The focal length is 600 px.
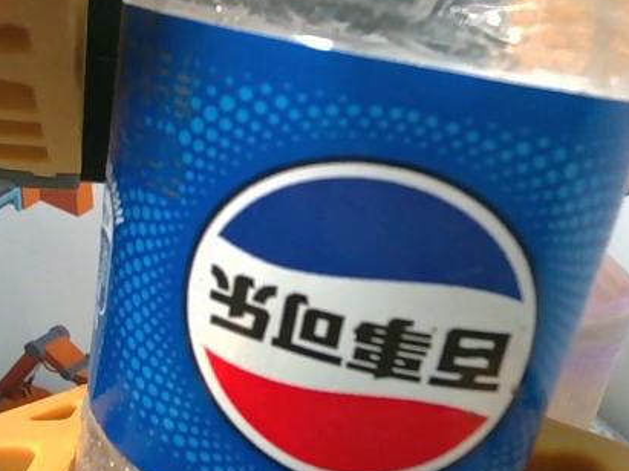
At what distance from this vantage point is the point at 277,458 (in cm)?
5.3

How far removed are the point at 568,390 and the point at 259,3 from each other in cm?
44.9

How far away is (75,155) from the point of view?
7.6 centimetres

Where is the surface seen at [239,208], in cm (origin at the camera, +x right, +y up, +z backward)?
(-0.6, 0.2, -4.8)

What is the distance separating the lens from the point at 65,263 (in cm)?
69.2

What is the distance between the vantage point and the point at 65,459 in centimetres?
6.9

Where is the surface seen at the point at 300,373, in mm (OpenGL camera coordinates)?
(-1, -11, -50)

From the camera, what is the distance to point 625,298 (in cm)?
42.7

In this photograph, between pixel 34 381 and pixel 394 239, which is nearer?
pixel 394 239

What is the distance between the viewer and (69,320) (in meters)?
0.722

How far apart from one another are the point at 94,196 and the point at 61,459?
0.649 meters

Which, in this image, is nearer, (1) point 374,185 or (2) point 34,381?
(1) point 374,185

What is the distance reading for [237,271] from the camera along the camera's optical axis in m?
0.049

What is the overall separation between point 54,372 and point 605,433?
2.236ft

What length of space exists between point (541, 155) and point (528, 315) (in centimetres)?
1.4

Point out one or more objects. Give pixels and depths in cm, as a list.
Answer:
- blue label [358,337]: 4.9 cm

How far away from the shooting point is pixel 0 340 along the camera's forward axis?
0.699 meters

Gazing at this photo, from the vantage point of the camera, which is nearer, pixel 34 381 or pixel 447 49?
pixel 447 49
